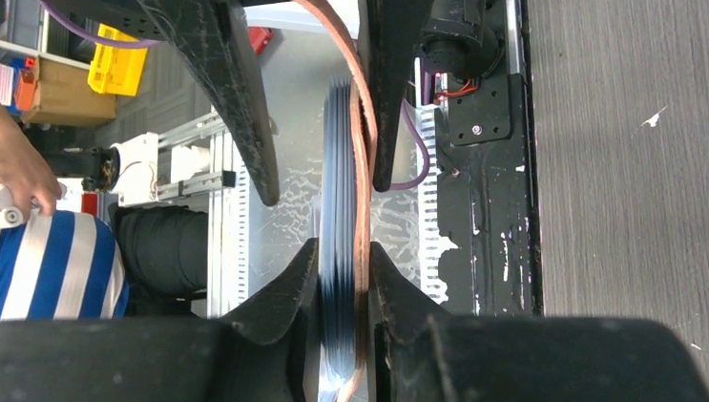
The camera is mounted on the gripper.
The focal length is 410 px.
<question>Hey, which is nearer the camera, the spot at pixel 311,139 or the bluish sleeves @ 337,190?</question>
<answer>The bluish sleeves @ 337,190.</answer>
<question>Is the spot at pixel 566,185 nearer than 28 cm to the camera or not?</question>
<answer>No.</answer>
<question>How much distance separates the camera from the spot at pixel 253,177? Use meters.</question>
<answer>About 0.140 m.</answer>
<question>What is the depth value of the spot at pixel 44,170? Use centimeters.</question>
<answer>About 79.0 cm.</answer>
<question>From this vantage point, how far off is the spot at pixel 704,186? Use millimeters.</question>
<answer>About 335 mm.</answer>
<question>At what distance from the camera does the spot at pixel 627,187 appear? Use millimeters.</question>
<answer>About 368 mm.</answer>
